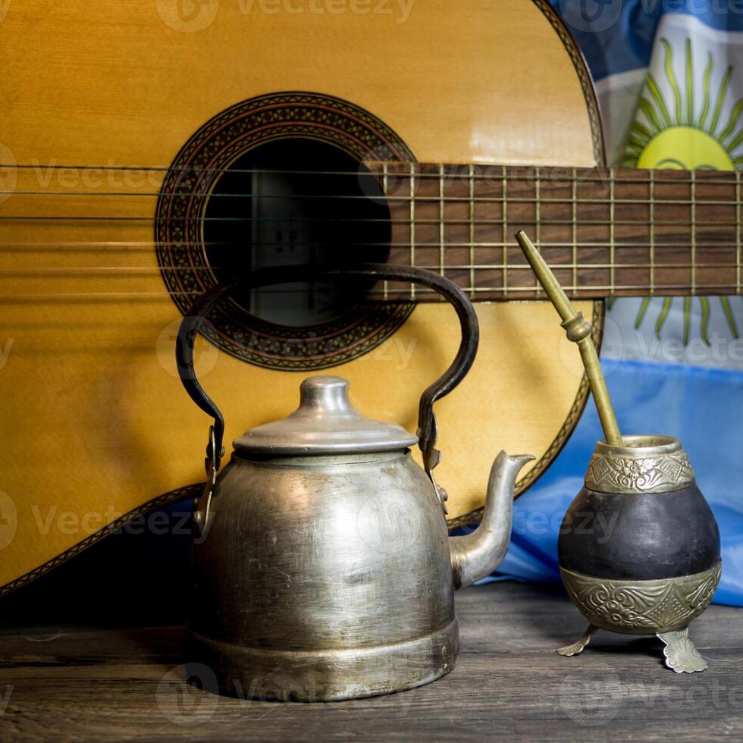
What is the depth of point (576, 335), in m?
0.76
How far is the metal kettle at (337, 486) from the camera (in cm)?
70.1
